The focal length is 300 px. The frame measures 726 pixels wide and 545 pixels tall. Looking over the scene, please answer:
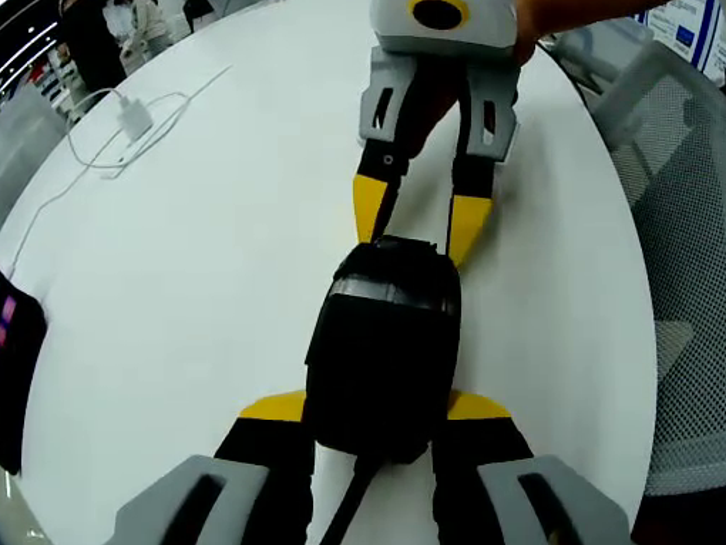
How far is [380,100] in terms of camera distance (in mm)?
157

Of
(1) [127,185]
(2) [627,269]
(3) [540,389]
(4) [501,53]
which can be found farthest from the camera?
(1) [127,185]

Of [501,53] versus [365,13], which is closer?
[501,53]

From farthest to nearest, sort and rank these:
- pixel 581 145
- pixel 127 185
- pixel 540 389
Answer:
1. pixel 127 185
2. pixel 581 145
3. pixel 540 389

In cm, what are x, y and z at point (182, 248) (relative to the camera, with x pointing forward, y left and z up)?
(21.7, 14.9, 1.8)

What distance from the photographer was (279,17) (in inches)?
24.82

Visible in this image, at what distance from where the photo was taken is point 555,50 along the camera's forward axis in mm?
913

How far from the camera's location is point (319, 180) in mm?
238

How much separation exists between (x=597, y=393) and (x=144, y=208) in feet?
1.370

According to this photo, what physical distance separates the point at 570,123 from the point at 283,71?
403 mm

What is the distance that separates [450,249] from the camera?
0.536 ft

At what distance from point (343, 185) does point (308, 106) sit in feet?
0.484

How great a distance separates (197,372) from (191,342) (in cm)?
2.2

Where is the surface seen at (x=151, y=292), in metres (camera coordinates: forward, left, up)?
(0.200, 0.171, -0.019)

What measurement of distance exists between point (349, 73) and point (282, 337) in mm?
348

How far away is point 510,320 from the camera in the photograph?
16.8 cm

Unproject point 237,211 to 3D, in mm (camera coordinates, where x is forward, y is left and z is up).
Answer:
(230, 104, 49)

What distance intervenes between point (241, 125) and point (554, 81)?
1.451 ft

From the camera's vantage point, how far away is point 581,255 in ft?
0.599

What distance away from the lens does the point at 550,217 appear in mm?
201

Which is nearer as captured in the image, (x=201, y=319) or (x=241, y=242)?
(x=201, y=319)

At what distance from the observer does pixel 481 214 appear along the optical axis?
0.156m

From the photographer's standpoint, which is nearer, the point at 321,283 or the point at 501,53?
the point at 501,53
